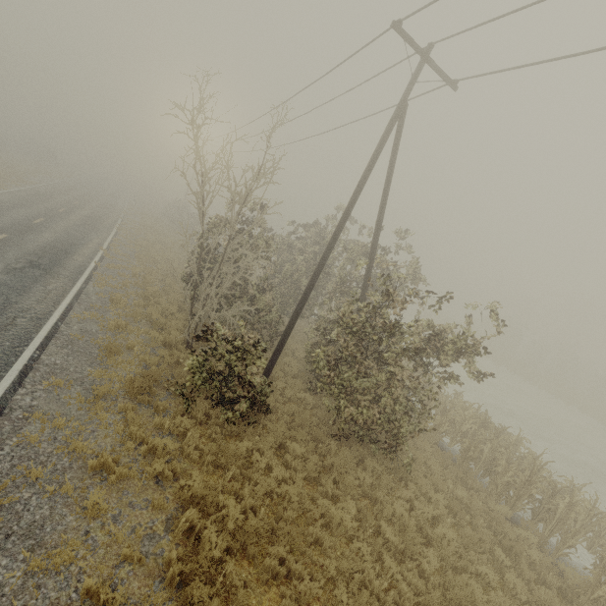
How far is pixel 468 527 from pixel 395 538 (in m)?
2.92

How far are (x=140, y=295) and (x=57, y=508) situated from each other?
438 inches

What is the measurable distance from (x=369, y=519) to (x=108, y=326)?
1009 centimetres

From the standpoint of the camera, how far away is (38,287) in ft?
37.3

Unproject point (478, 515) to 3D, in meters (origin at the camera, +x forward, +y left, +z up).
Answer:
(9.48, -5.30, -6.39)

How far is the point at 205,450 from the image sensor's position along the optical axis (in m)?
7.58

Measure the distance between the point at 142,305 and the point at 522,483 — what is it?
1552cm

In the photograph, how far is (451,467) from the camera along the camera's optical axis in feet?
37.2

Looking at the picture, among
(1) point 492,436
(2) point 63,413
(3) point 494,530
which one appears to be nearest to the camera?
(2) point 63,413

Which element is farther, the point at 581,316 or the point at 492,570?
the point at 581,316

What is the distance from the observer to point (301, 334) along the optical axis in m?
18.4

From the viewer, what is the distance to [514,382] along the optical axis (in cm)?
3485

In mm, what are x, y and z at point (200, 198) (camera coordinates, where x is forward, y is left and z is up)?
(10802, 3515, 3580)

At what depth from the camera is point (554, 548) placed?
9.80m

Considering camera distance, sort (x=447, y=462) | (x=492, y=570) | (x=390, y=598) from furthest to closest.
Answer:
(x=447, y=462) > (x=492, y=570) > (x=390, y=598)

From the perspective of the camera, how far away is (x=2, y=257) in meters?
12.3

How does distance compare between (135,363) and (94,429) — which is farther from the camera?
(135,363)

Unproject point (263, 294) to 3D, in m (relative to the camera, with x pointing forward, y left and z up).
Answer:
(14.82, 1.86, 0.41)

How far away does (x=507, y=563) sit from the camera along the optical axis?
776 centimetres

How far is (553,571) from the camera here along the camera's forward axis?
872 centimetres

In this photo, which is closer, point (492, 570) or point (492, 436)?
point (492, 570)

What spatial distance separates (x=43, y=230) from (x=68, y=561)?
61.6 ft
